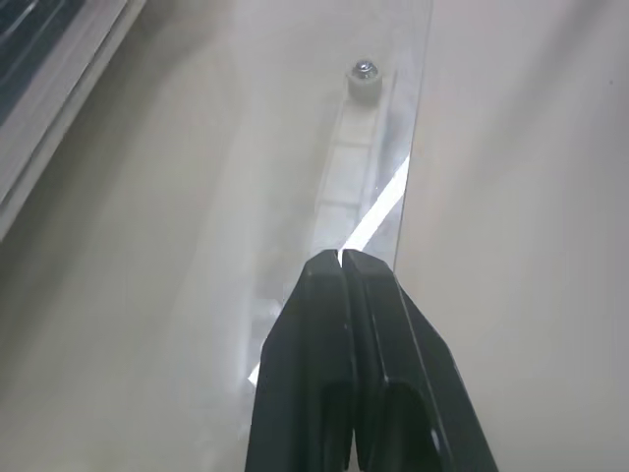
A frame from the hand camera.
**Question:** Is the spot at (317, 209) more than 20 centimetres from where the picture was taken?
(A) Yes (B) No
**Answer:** B

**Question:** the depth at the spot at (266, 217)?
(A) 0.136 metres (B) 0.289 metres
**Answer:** A

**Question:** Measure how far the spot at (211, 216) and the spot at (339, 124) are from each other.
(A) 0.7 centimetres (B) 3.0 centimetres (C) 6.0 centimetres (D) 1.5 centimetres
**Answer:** C

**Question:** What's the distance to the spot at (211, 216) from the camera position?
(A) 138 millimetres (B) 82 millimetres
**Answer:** A

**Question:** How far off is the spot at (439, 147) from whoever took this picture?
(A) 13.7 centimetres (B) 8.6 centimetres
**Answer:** A

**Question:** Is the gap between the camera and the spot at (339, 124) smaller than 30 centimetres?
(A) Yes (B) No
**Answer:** A

